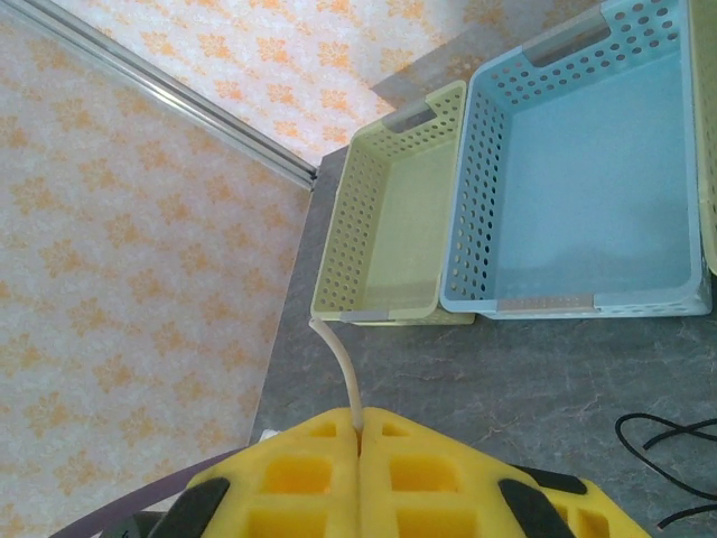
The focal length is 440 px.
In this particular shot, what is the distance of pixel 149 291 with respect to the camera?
2.348 ft

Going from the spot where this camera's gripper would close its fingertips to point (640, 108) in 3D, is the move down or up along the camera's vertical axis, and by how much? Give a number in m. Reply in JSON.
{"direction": "up", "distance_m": 0.191}

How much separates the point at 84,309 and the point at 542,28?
0.74m

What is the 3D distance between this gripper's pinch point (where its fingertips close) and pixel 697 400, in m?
0.34

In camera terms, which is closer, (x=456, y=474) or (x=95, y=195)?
(x=456, y=474)

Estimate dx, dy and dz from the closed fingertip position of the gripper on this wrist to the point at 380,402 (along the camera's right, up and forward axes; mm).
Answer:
(21, -136, 451)

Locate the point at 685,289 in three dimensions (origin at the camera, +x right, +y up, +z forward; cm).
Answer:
(20.7, -1.6, 27.9)

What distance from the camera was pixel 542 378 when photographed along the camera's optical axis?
0.41 m

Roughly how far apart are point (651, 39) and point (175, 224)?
27.83 inches

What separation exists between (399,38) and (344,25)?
0.248 ft

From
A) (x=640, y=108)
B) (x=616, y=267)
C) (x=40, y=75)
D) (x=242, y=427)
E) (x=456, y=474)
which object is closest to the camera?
(x=456, y=474)

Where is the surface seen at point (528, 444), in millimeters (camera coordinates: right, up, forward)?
(151, -164, 398)

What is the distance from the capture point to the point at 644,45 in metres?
0.42

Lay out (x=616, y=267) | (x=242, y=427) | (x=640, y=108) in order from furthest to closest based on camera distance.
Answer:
(x=242, y=427) → (x=640, y=108) → (x=616, y=267)

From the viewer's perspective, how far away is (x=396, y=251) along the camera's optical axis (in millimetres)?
619

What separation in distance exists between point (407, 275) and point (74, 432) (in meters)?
0.53

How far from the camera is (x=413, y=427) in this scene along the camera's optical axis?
81 millimetres

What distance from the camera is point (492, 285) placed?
47.8 centimetres

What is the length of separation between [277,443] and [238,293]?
781 mm

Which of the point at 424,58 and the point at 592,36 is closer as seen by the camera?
the point at 592,36

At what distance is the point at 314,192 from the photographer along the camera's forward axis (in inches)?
34.09

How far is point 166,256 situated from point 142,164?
0.520 ft

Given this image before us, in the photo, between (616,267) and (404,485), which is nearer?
(404,485)

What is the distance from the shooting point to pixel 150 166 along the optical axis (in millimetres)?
739

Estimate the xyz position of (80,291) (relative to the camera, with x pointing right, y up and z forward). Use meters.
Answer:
(-0.423, -0.040, 0.649)

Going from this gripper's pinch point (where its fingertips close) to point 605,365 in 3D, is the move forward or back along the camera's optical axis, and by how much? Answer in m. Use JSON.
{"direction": "forward", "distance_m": 0.281}

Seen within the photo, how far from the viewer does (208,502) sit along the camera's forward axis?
58 mm
